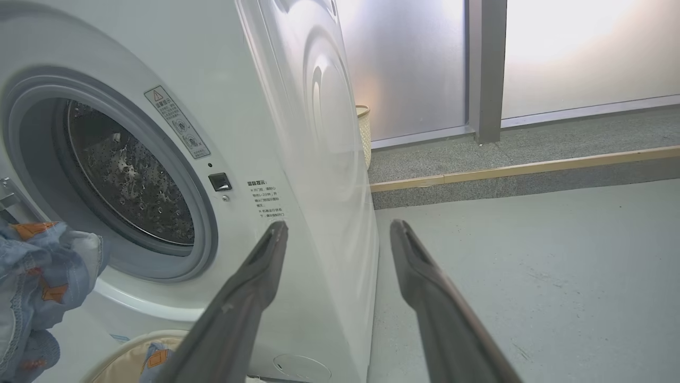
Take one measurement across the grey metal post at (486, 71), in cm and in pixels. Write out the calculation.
Actual size ≈ 12.3 cm
Edge pixels: (468, 71), (503, 71)
Size in the image = 503 - 468 = 35 px
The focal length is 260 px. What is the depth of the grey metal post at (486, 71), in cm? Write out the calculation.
Depth = focal length * actual size / size in the image = 260 * 12.3 / 35 = 91.4 cm
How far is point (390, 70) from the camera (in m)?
1.082
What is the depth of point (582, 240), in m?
0.681
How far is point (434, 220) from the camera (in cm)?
90.5
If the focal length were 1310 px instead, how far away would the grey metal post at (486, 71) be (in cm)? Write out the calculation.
Depth = focal length * actual size / size in the image = 1310 * 12.3 / 35 = 460.4 cm
